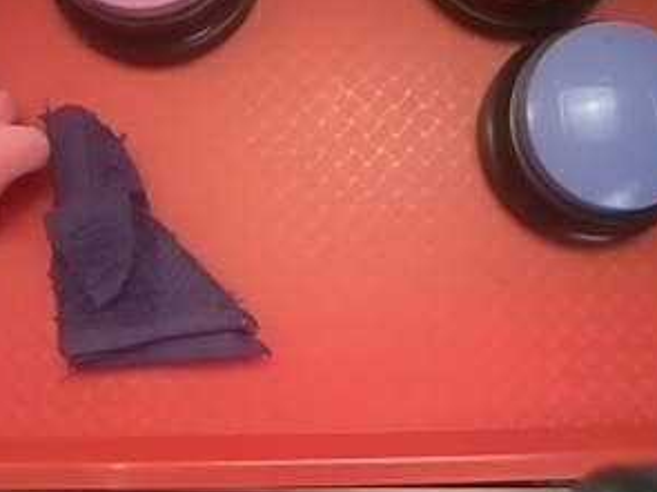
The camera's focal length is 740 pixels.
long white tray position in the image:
can't see any long white tray
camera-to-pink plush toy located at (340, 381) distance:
not in frame
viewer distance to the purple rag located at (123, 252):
265 mm
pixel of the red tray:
(355, 421)
